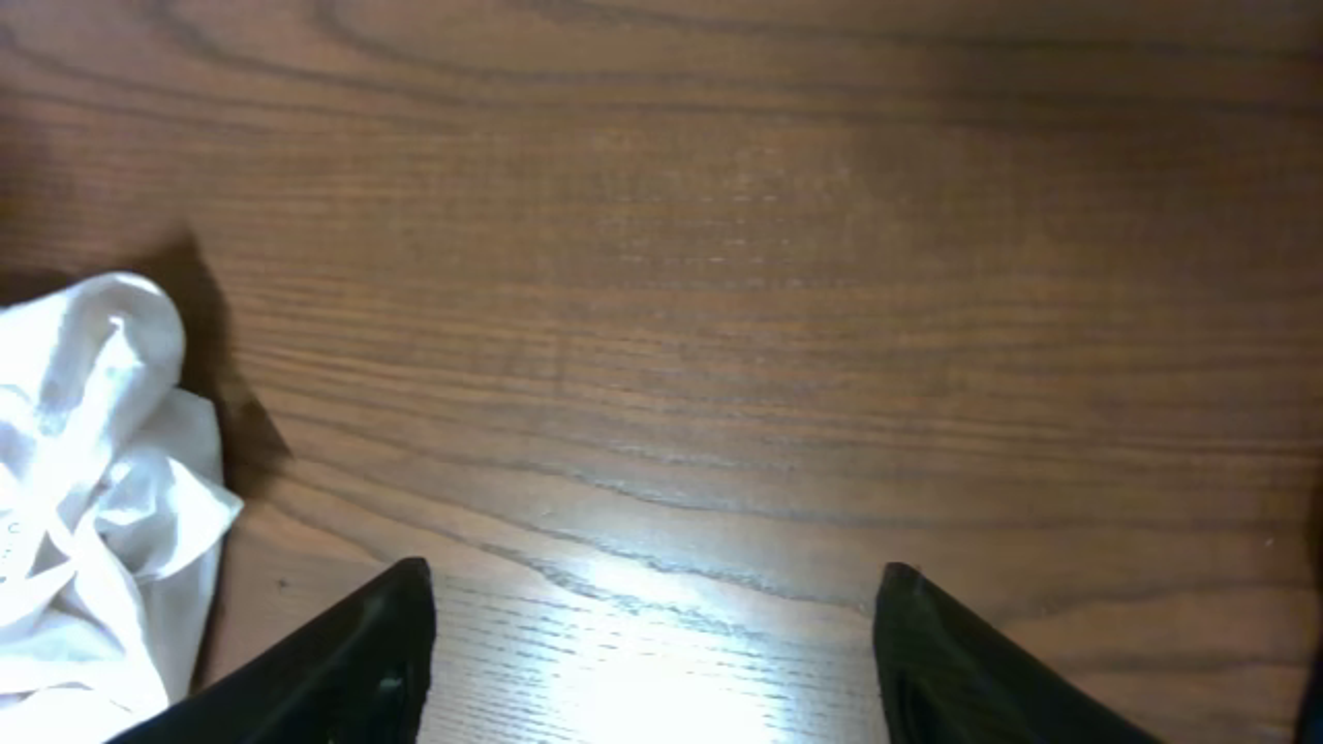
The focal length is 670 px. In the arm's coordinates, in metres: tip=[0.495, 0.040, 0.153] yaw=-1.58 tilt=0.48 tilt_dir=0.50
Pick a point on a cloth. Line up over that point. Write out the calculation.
Cloth: at (116, 505)
Spot straight below the gripper: (762, 457)
Error right in the picture ≈ -0.266 m
Error up in the picture ≈ -0.026 m
Picture right, in the arm's axes = (cos(yaw), sin(yaw)) = (cos(-1.58), sin(-1.58)) = (-0.009, -1.000)
Picture up, in the arm's axes = (-sin(yaw), cos(yaw)) = (1.000, -0.009)
Move = error right · picture right + error up · picture up = -0.266 · (-0.009, -1.000) + (-0.026) · (1.000, -0.009) = (-0.024, 0.266) m
Target = tip + move = (0.495, 0.040) + (-0.024, 0.266) = (0.471, 0.306) m
Distance to move = √((-0.024)² + 0.266²) = 0.267 m
Lined up to begin with (within 0.02 m)? 0.267 ≥ 0.02, so no
